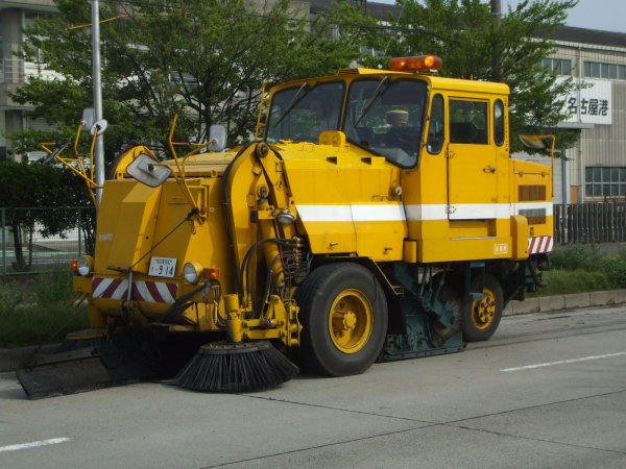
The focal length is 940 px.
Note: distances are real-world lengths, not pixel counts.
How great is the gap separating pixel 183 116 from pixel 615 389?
12.7 m

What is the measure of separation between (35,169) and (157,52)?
3461 millimetres

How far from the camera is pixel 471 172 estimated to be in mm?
10602

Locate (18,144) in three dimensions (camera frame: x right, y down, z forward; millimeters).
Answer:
(-6236, -1909, 19969)

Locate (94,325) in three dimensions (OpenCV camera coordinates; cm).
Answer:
(-225, 94, 971)

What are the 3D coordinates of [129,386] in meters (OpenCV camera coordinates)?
(-1.74, 1.44, 8.95)

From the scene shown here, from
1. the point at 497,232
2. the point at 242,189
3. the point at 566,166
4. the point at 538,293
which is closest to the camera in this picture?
the point at 242,189

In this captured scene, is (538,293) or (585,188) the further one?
(585,188)

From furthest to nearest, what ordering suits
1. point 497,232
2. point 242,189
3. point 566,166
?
1. point 566,166
2. point 497,232
3. point 242,189

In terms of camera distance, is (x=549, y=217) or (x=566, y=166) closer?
(x=549, y=217)

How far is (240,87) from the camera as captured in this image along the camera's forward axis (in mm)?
19625

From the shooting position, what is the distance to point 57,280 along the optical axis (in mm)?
13555

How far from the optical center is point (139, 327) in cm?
920

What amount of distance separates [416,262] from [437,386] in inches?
66.0

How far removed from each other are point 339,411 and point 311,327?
4.35ft

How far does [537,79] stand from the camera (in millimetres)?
22969

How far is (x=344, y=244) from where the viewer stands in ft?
30.9

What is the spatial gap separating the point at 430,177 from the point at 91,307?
3.81 m

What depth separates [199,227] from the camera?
8.70m

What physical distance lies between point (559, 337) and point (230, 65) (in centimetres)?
957

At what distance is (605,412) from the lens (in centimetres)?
766

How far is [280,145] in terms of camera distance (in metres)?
10.2
